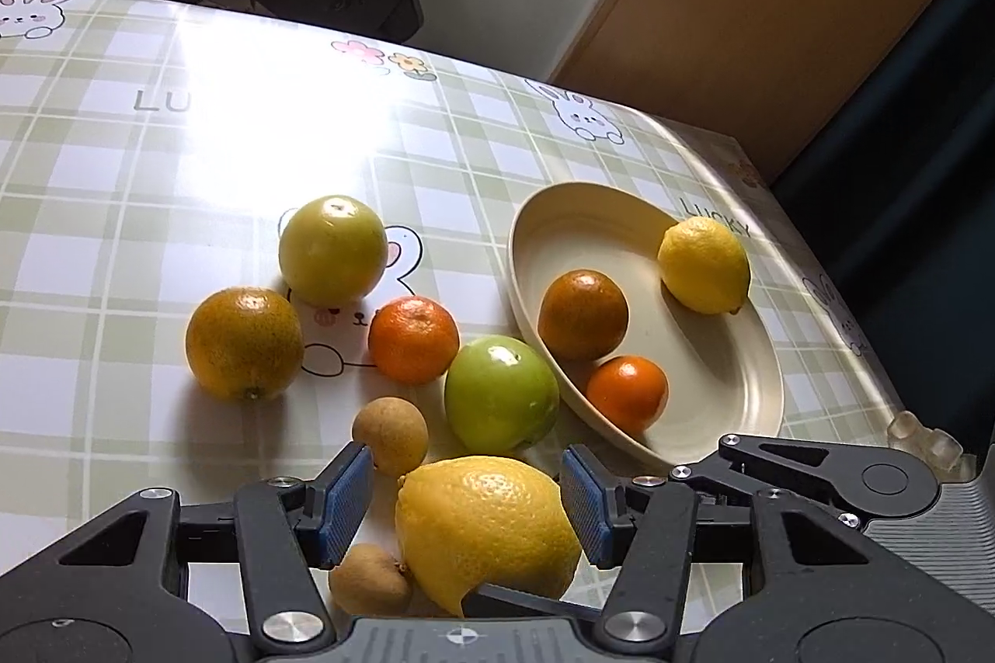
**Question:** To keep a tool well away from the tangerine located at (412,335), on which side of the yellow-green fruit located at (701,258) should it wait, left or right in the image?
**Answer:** Right

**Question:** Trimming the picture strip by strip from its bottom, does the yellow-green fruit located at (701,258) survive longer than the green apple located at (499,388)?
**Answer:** Yes

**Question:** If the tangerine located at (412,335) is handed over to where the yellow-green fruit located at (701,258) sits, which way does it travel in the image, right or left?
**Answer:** Right

